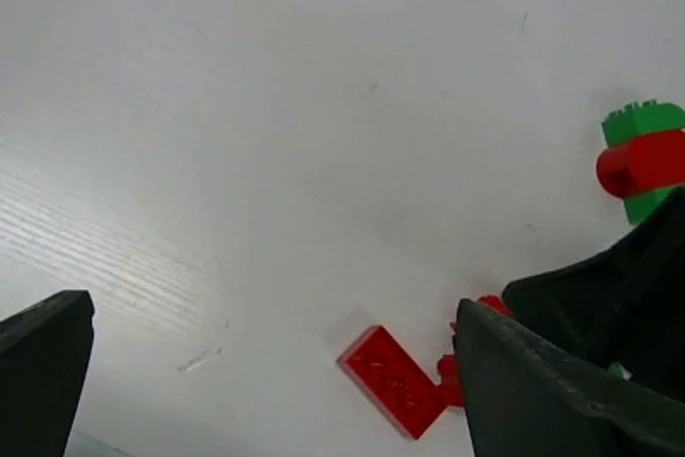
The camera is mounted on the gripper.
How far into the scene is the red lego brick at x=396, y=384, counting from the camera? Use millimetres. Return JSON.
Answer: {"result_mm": 400}
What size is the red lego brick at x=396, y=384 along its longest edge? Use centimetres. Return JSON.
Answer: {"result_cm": 6.7}
